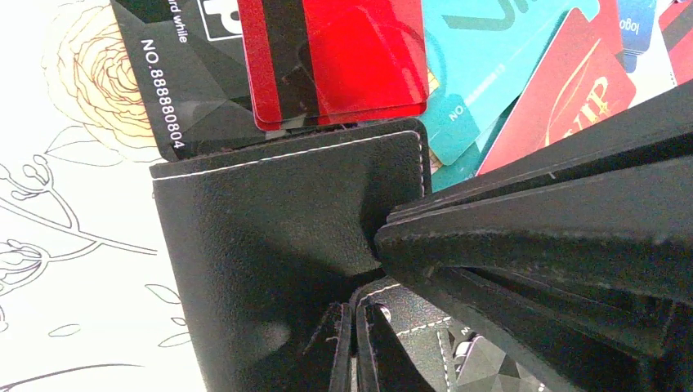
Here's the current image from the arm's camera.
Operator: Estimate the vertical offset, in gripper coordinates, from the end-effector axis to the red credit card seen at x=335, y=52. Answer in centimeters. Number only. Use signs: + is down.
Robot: -7
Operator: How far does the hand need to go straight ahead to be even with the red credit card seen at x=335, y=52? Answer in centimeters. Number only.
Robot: 4
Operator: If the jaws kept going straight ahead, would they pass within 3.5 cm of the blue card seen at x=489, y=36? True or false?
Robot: false
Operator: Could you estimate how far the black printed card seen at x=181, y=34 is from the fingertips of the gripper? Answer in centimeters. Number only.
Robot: 9
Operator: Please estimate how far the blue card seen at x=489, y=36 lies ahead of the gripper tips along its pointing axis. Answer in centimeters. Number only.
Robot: 6
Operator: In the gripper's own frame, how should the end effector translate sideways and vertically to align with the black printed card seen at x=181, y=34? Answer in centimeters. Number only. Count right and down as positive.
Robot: (-4, -7)
